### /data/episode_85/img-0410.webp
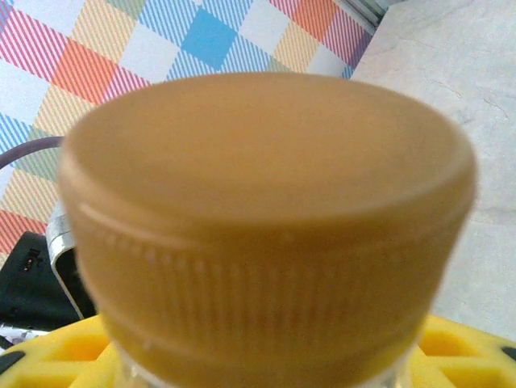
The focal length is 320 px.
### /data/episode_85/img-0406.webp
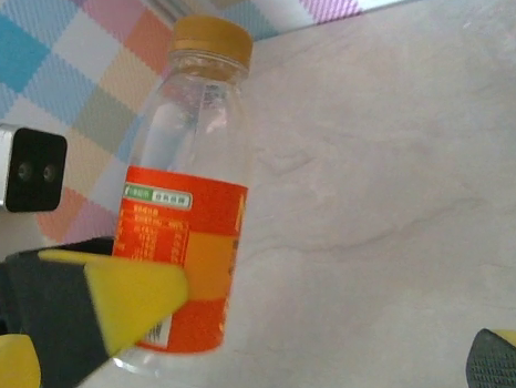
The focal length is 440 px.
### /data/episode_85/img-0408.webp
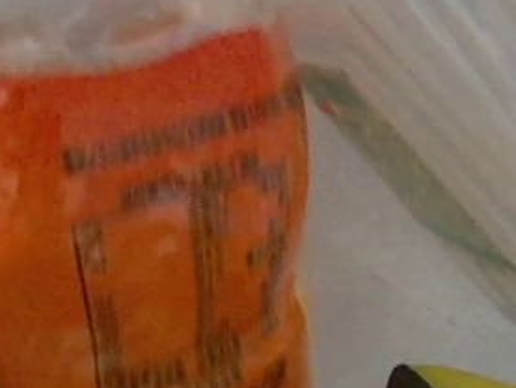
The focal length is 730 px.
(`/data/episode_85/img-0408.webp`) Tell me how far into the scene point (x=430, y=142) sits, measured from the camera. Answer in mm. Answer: about 155 mm
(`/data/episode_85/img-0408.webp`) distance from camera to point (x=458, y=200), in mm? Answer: about 160 mm
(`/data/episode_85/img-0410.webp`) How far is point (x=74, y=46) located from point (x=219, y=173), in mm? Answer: about 657 mm
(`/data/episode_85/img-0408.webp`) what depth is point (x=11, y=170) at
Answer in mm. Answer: about 65 mm
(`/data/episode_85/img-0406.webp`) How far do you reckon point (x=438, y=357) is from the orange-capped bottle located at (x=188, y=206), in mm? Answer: about 249 mm
